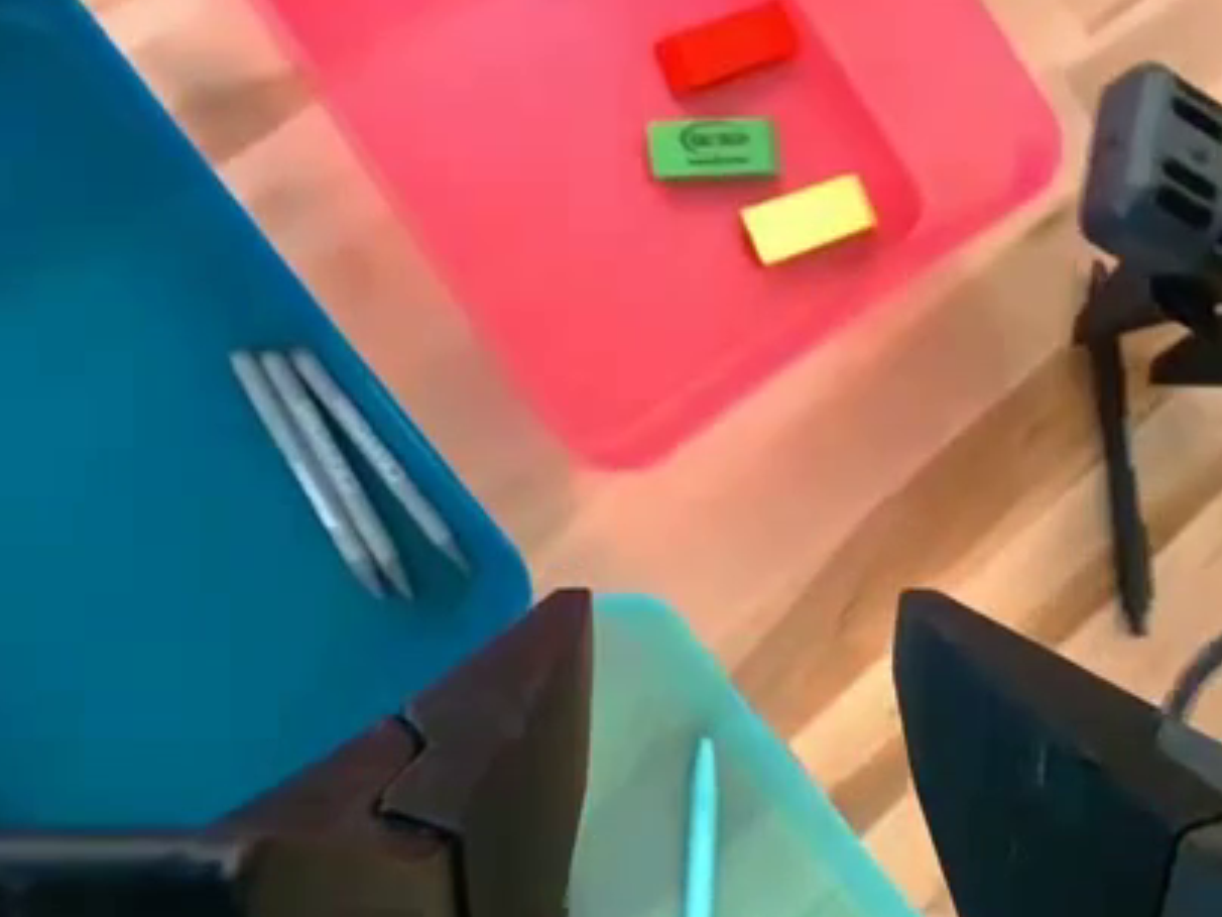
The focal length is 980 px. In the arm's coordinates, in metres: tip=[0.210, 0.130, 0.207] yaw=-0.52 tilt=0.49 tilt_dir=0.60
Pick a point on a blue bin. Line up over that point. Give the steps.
Blue bin: pixel (37, 597)
Where the gripper would land: (551, 587)
Gap right in the picture ≈ -0.154 m
Gap up in the picture ≈ -0.002 m
Picture right, in the arm's axes = (cos(yaw), sin(yaw)) = (cos(-0.52), sin(-0.52)) = (0.868, -0.497)
Picture up, in the arm's axes = (-sin(yaw), cos(yaw)) = (0.497, 0.868)
Move = gap right × picture right + gap up × picture up = -0.154 × (0.868, -0.497) + (-0.002) × (0.497, 0.868) = (-0.135, 0.075) m
Target = tip + move = (0.210, 0.130) + (-0.135, 0.075) = (0.075, 0.205) m
Length of the move = √((-0.135)² + 0.075²) = 0.154 m
Lined up before moving (within 0.02 m)? 0.154 ≥ 0.02, so no
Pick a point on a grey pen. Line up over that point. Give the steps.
Grey pen: pixel (313, 370)
Where the gripper would land: (551, 587)
Gap right in the picture ≈ -0.077 m
Gap up in the picture ≈ 0.068 m
Picture right, in the arm's axes = (cos(yaw), sin(yaw)) = (cos(-0.52), sin(-0.52)) = (0.868, -0.497)
Picture up, in the arm's axes = (-sin(yaw), cos(yaw)) = (0.497, 0.868)
Move = gap right × picture right + gap up × picture up = -0.077 × (0.868, -0.497) + 0.068 × (0.497, 0.868) = (-0.033, 0.097) m
Target = tip + move = (0.210, 0.130) + (-0.033, 0.097) = (0.177, 0.227) m
Length of the move = √((-0.033)² + 0.097²) = 0.102 m
Lined up before moving (within 0.02 m)? 0.102 ≥ 0.02, so no
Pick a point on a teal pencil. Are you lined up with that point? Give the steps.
Teal pencil: pixel (703, 821)
Where the gripper would land: (551, 587)
Gap right in the picture ≈ 0.051 m
Gap up in the picture ≈ -0.079 m
Picture right, in the arm's axes = (cos(yaw), sin(yaw)) = (cos(-0.52), sin(-0.52)) = (0.868, -0.497)
Picture up, in the arm's axes = (-sin(yaw), cos(yaw)) = (0.497, 0.868)
Move = gap right × picture right + gap up × picture up = 0.051 × (0.868, -0.497) + (-0.079) × (0.497, 0.868) = (0.005, -0.094) m
Target = tip + move = (0.210, 0.130) + (0.005, -0.094) = (0.215, 0.036) m
Length of the move = √(0.005² + (-0.094)²) = 0.094 m
Lined up (within 0.02 m)? 0.094 ≥ 0.02, so no
